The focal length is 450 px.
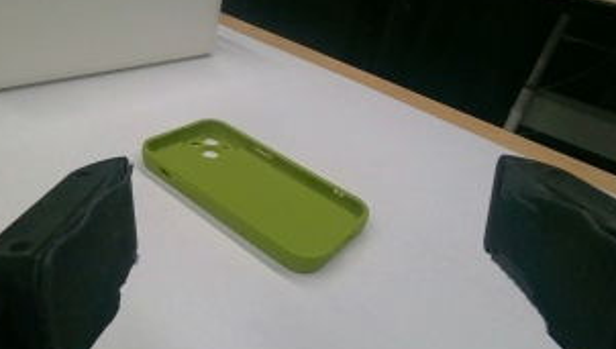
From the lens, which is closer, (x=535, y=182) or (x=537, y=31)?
(x=535, y=182)

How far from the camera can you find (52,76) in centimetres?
36.2

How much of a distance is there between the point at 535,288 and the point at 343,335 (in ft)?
0.478

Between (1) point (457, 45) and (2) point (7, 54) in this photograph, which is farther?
(1) point (457, 45)

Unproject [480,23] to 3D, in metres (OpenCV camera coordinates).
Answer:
(0.643, -0.567, 1.688)

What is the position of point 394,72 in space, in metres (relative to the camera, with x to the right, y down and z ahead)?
(0.335, -0.399, 1.744)

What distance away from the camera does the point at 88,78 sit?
1.275 feet

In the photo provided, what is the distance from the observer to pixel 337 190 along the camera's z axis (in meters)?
0.304

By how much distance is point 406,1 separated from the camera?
1584 mm

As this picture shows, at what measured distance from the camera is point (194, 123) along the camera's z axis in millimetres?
337

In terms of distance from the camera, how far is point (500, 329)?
0.248 m

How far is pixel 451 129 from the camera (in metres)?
0.454

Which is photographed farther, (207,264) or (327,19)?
(327,19)

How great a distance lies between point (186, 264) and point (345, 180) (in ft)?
0.471

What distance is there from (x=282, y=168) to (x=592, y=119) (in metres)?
1.641

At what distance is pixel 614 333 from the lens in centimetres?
7.2

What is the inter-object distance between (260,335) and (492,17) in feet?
5.686

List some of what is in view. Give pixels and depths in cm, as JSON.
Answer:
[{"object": "flat green silicone phone case", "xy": [253, 190], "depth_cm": 29.9}]
